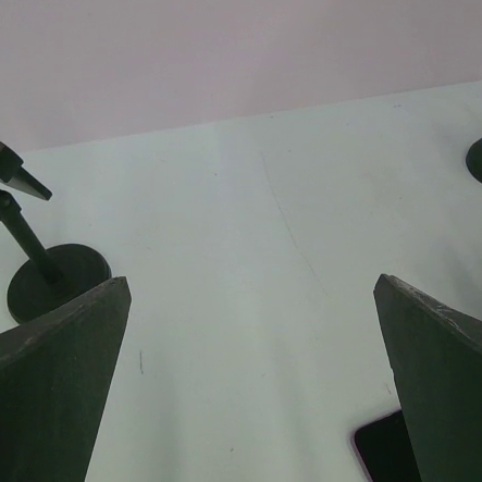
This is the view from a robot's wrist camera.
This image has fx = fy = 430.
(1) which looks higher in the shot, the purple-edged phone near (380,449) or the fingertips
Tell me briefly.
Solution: The fingertips are higher in the shot.
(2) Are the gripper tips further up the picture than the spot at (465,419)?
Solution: Yes.
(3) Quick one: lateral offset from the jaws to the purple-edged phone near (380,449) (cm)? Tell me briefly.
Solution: Taken left-right from the claw, the purple-edged phone near (380,449) is located 10.4 centimeters right.
